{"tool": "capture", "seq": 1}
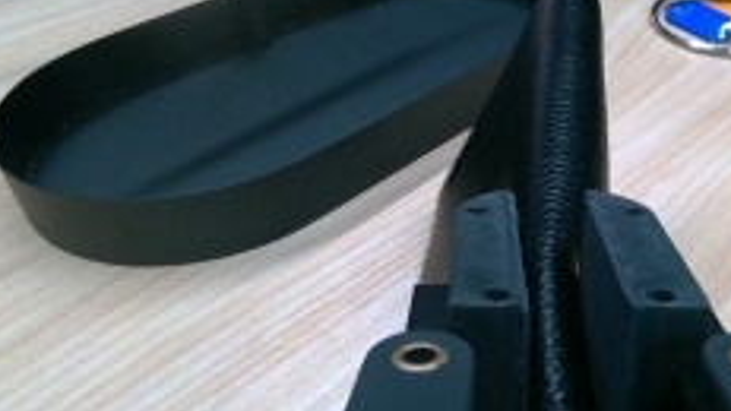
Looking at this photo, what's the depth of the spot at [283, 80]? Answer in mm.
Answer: 364
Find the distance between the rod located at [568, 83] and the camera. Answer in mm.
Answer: 167
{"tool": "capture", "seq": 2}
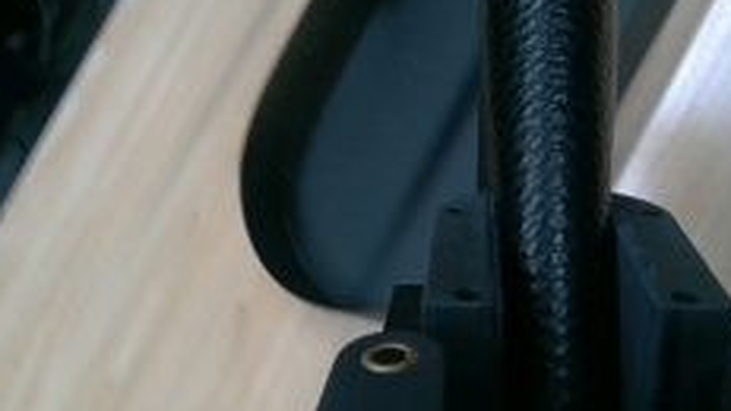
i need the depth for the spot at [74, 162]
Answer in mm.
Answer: 467
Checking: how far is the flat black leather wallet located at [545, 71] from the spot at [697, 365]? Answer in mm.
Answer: 47
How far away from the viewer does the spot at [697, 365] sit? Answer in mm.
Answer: 73
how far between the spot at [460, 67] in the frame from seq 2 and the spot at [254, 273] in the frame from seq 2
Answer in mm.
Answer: 140
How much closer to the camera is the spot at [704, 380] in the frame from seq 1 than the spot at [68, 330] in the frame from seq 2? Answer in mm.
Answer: 353
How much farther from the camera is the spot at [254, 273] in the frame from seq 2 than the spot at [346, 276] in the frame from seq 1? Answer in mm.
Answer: 98
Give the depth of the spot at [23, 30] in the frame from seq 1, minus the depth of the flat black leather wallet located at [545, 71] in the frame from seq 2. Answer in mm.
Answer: 351
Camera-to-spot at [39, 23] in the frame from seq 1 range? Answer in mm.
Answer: 456
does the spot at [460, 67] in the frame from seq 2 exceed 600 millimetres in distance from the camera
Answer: no
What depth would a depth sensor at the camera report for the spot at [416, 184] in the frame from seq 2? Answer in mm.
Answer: 304
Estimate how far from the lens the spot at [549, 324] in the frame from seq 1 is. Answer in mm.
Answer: 99
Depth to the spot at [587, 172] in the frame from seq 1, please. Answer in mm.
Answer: 142
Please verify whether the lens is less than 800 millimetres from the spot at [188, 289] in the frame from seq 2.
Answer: yes
